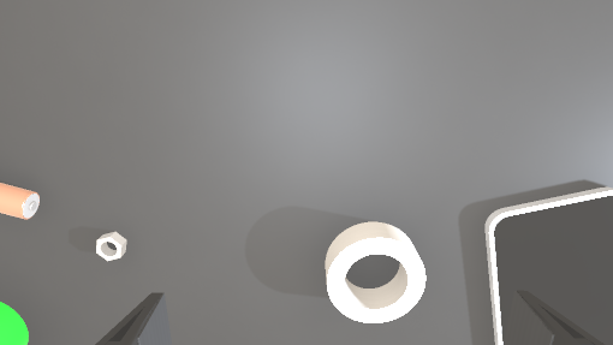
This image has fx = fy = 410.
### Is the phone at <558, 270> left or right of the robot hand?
Right.

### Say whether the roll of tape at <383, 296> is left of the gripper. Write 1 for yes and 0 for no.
0

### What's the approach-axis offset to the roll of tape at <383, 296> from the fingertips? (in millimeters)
Estimated 86 millimeters.

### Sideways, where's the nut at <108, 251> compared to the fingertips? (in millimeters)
It comes to 115 millimeters to the left.

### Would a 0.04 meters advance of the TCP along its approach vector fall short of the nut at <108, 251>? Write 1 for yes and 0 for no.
1

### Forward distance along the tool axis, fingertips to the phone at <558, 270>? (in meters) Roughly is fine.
Still 0.09 meters.

